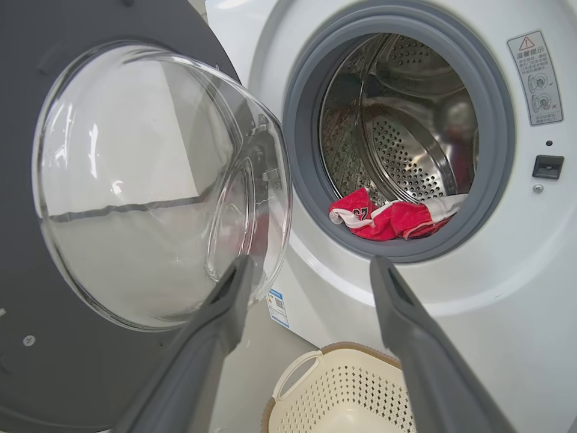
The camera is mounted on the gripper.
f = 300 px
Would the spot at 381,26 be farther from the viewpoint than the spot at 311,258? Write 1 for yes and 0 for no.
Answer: 0
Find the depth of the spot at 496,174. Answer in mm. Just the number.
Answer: 293
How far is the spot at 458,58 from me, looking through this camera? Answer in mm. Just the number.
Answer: 277
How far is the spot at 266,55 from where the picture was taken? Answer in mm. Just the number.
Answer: 448
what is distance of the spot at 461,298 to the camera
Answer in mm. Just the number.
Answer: 369
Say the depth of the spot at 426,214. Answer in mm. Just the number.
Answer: 439
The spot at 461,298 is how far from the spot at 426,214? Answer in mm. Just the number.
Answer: 130
